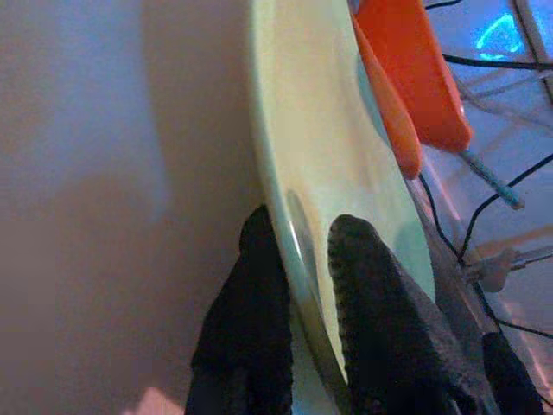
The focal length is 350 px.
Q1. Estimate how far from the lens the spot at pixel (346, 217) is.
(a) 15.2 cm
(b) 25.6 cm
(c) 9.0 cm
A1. (c)

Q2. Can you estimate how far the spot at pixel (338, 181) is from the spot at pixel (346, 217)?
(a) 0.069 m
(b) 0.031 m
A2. (a)

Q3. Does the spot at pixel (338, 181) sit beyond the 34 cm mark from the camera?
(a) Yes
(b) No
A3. (b)

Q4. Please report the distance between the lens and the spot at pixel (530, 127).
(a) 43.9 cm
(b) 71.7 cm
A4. (a)

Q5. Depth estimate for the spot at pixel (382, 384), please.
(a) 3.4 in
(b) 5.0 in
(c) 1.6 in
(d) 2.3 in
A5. (d)

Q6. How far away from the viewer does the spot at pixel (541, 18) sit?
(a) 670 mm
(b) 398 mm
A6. (b)

